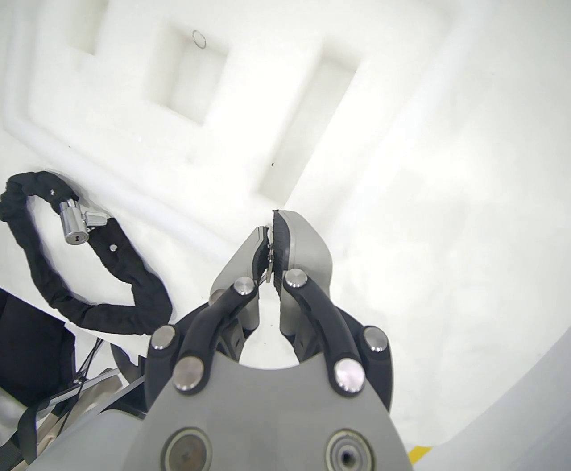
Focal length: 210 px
**The point at 177,300 vs the key at pixel 270,268, which is nearer the lens?
A: the point at 177,300
B: the key at pixel 270,268**
B

**How much distance separates the camera from the tray at pixel 134,111?
A: 16 centimeters
B: 7 centimeters**
A

**What's the camera's distance to the point at 499,287?
A: 34 centimeters
B: 19 centimeters**
B

**Give me the range from the camera to the point at 176,319.
A: 57 centimeters
B: 27 centimeters**
B

**Which one's further back, the point at 336,357 or the point at 194,160?
A: the point at 336,357
B: the point at 194,160**
B

**Depth estimate for the point at 68,316, please.
A: 163 centimeters
B: 48 centimeters
C: 26 centimeters
D: 88 centimeters**
C

**How far from the camera would you say the point at 248,301 is?
A: 17 centimeters
B: 8 centimeters**
B

